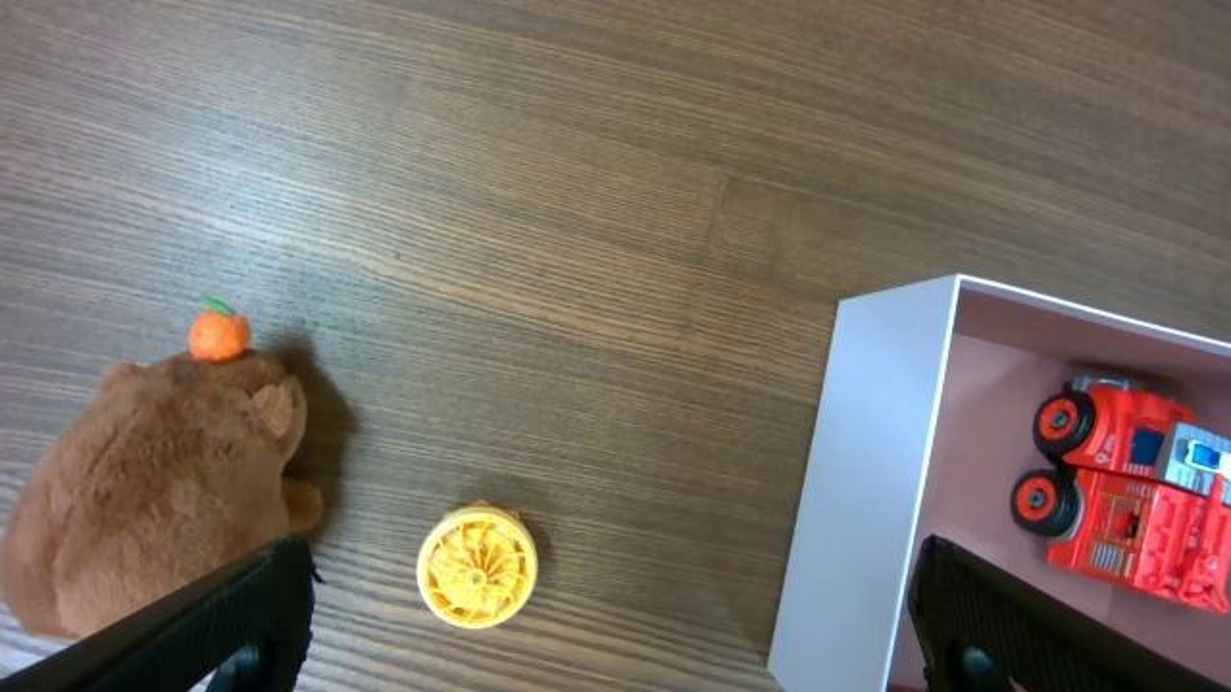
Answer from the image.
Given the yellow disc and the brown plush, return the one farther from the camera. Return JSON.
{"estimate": "yellow disc"}
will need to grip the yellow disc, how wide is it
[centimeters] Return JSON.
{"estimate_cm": 5.2}
